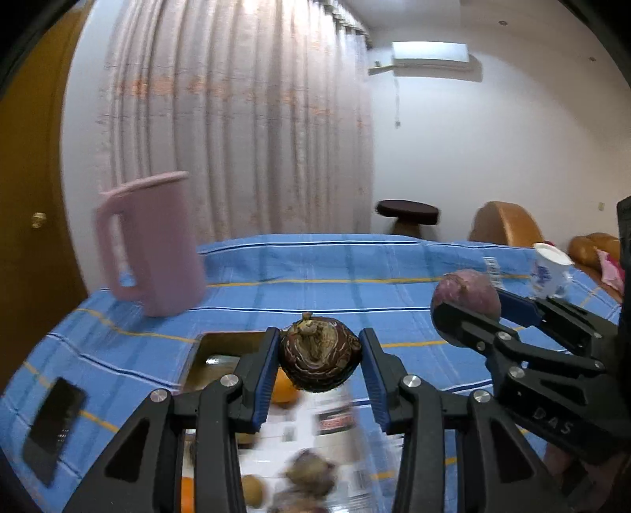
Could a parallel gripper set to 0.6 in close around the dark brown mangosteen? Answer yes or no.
no

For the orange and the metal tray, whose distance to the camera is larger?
metal tray

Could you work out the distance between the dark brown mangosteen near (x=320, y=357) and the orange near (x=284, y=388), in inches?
4.8

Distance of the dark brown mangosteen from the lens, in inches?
4.1

